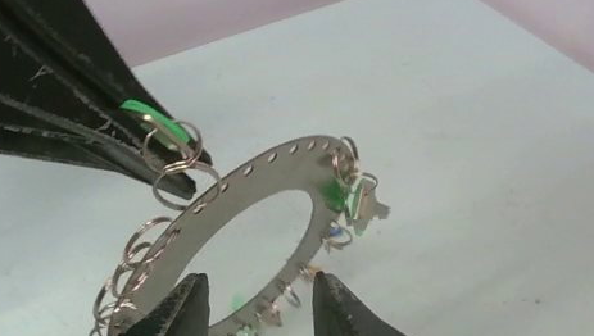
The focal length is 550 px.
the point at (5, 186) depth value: 0.540 m
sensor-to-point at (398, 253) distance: 0.480 m
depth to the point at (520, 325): 0.429 m
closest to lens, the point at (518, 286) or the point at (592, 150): the point at (518, 286)
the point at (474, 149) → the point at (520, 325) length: 0.199 m
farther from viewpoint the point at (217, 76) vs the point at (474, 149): the point at (217, 76)
